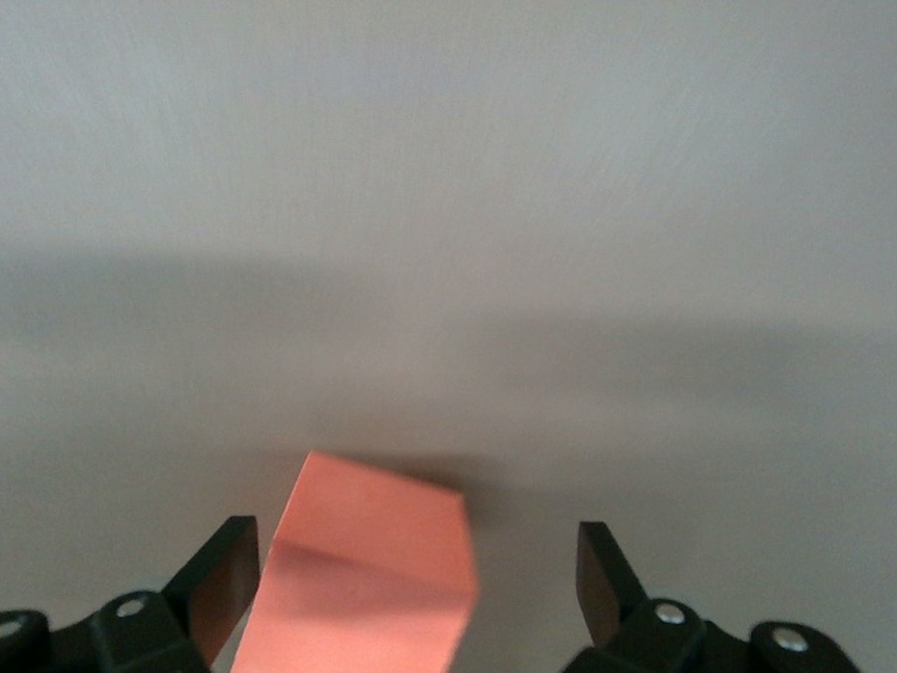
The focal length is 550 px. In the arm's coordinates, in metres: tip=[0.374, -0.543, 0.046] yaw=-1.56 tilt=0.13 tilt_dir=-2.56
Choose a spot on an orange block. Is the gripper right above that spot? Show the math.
Orange block: at (369, 582)
Going straight down, the gripper lands at: (418, 516)
Error right in the image ≈ -0.015 m
Error up in the image ≈ -0.007 m
Image right, in the arm's axes = (cos(yaw), sin(yaw)) = (cos(-1.56), sin(-1.56)) = (0.011, -1.000)
Image up, in the arm's axes = (-sin(yaw), cos(yaw)) = (1.000, 0.011)
Move = error right × image right + error up × image up = -0.015 × (0.011, -1.000) + (-0.007) × (1.000, 0.011) = (-0.007, 0.015) m
Target = tip + move = (0.374, -0.543) + (-0.007, 0.015) = (0.367, -0.528) m
Distance to move = √((-0.007)² + 0.015²) = 0.017 m
Lined up (within 0.02 m)? 0.017 < 0.02, so yes
